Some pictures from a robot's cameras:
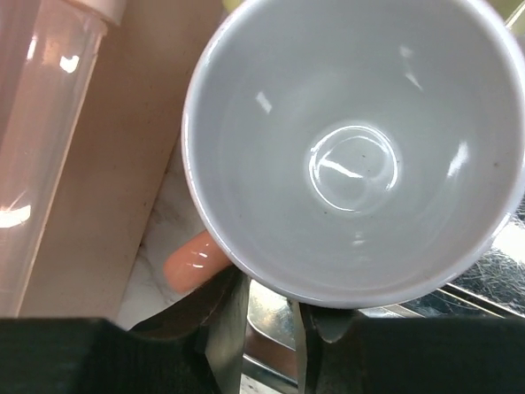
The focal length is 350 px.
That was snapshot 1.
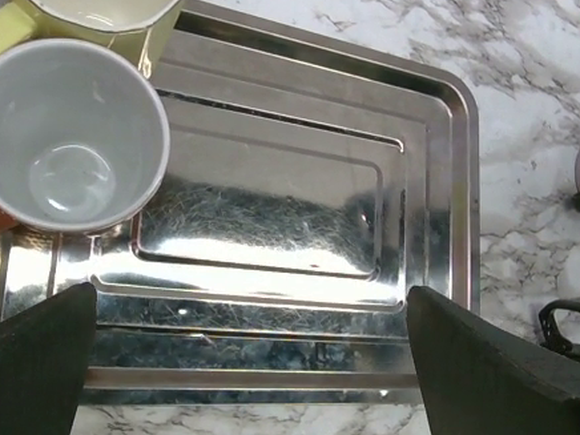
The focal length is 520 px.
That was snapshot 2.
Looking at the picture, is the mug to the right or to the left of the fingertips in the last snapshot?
Left
